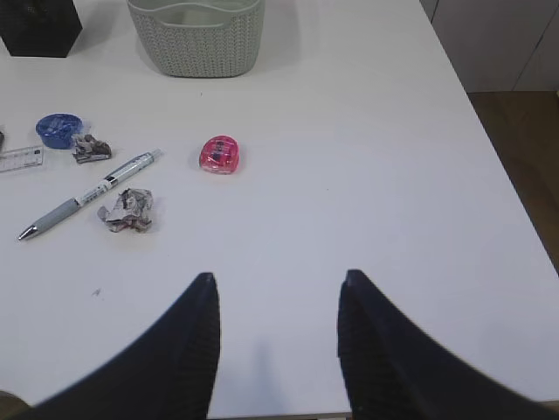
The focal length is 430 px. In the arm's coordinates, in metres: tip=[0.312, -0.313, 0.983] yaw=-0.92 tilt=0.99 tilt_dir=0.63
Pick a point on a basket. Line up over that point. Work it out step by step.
Basket: at (208, 38)
Spot straight below the gripper: (266, 396)
Gap right in the image ≈ -0.063 m
Gap up in the image ≈ 0.357 m
Image right, in the arm's axes = (cos(yaw), sin(yaw)) = (cos(-0.92), sin(-0.92)) = (0.606, -0.796)
Image up, in the arm's axes = (-sin(yaw), cos(yaw)) = (0.796, 0.606)
Move = gap right × image right + gap up × image up = -0.063 × (0.606, -0.796) + 0.357 × (0.796, 0.606) = (0.246, 0.266) m
New position = tip + move = (0.312, -0.313) + (0.246, 0.266) = (0.558, -0.047) m
Distance to move = √(0.246² + 0.266²) = 0.362 m
Lined up to begin with (within 0.02 m)? 0.362 ≥ 0.02, so no
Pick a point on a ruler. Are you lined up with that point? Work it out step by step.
Ruler: at (14, 159)
Spot straight below the gripper: (266, 396)
Gap right in the image ≈ -0.248 m
Gap up in the image ≈ 0.222 m
Image right, in the arm's axes = (cos(yaw), sin(yaw)) = (cos(-0.92), sin(-0.92)) = (0.606, -0.796)
Image up, in the arm's axes = (-sin(yaw), cos(yaw)) = (0.796, 0.606)
Move = gap right × image right + gap up × image up = -0.248 × (0.606, -0.796) + 0.222 × (0.796, 0.606) = (0.026, 0.332) m
New position = tip + move = (0.312, -0.313) + (0.026, 0.332) = (0.338, 0.019) m
Distance to move = √(0.026² + 0.332²) = 0.333 m
Lined up (within 0.02 m)? 0.333 ≥ 0.02, so no
